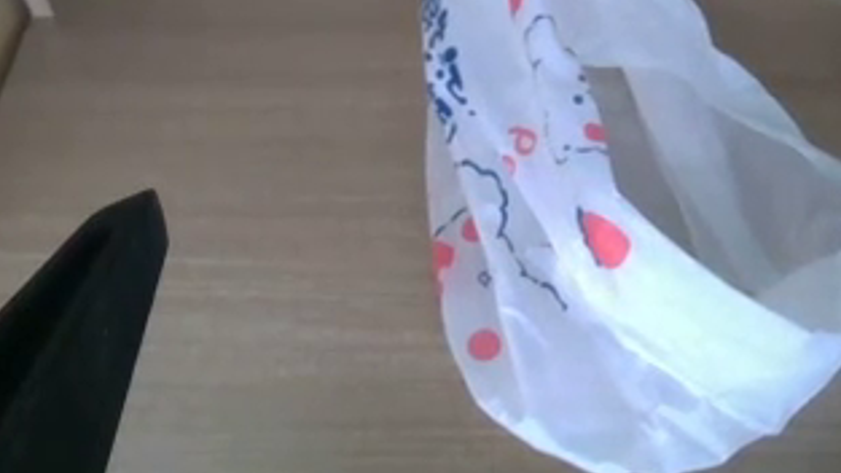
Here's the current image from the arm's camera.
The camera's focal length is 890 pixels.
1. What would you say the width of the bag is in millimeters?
287 millimetres, roughly.
